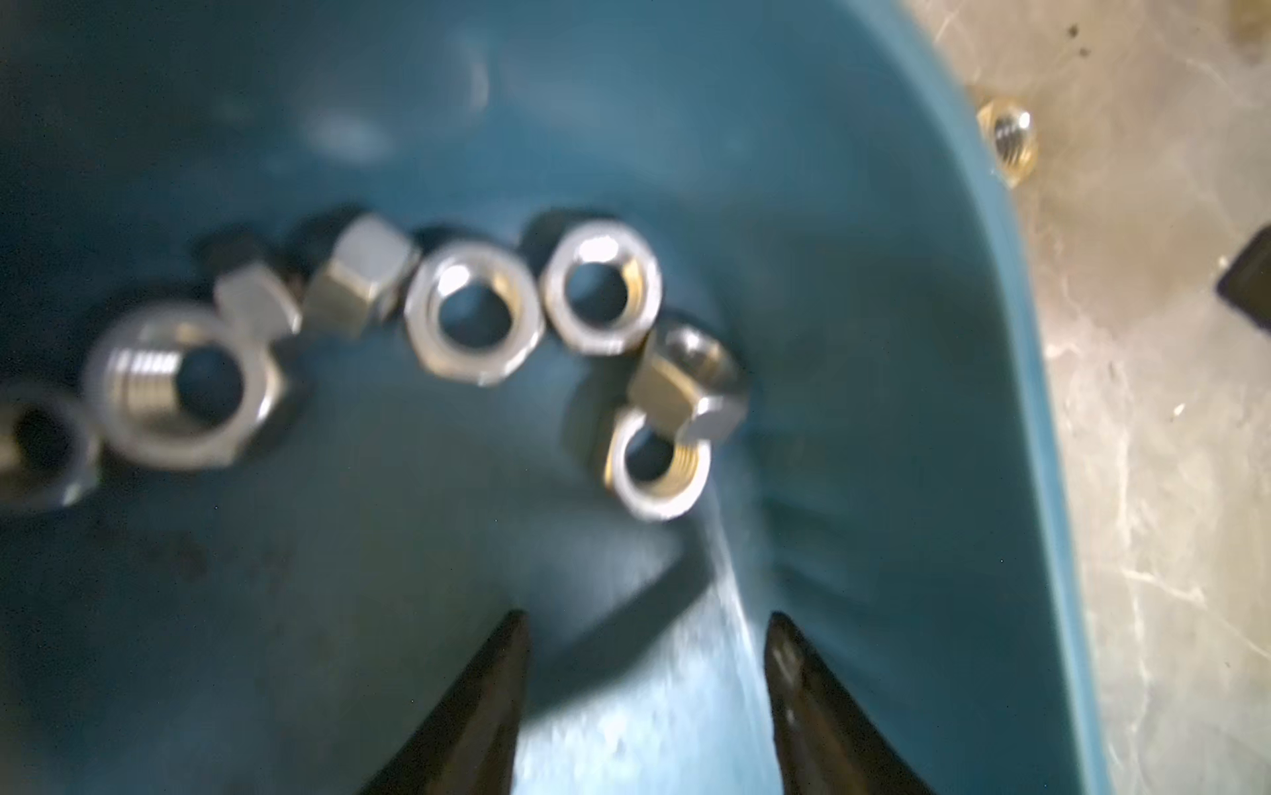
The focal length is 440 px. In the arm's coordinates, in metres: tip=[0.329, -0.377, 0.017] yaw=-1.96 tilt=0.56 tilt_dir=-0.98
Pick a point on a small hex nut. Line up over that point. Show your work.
Small hex nut: pixel (690, 385)
Spot straight below the gripper: (626, 617)
Offset right in the picture ≈ 0.006 m
Offset up in the picture ≈ 0.051 m
Picture right, in the arm's axes = (cos(yaw), sin(yaw)) = (cos(-1.96), sin(-1.96)) = (-0.379, -0.925)
Picture up, in the arm's axes = (-sin(yaw), cos(yaw)) = (0.925, -0.379)
Move = offset right * picture right + offset up * picture up = 0.006 * (-0.379, -0.925) + 0.051 * (0.925, -0.379) = (0.045, -0.025) m
Goal = tip + move = (0.329, -0.377) + (0.045, -0.025) = (0.374, -0.402) m
Length of the move = sqrt(0.045^2 + (-0.025)^2) = 0.051 m
Lined up to begin with (within 0.02 m)? 0.051 >= 0.02, so no
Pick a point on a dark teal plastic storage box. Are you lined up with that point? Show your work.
Dark teal plastic storage box: pixel (249, 617)
Spot straight below the gripper: (626, 617)
Offset right in the picture ≈ -0.072 m
Offset up in the picture ≈ 0.012 m
Picture right, in the arm's axes = (cos(yaw), sin(yaw)) = (cos(-1.96), sin(-1.96)) = (-0.379, -0.925)
Picture up, in the arm's axes = (-sin(yaw), cos(yaw)) = (0.925, -0.379)
Move = offset right * picture right + offset up * picture up = -0.072 * (-0.379, -0.925) + 0.012 * (0.925, -0.379) = (0.038, 0.062) m
Goal = tip + move = (0.329, -0.377) + (0.038, 0.062) = (0.367, -0.315) m
Length of the move = sqrt(0.038^2 + 0.062^2) = 0.073 m
Lined up (within 0.02 m)? 0.073 >= 0.02, so no
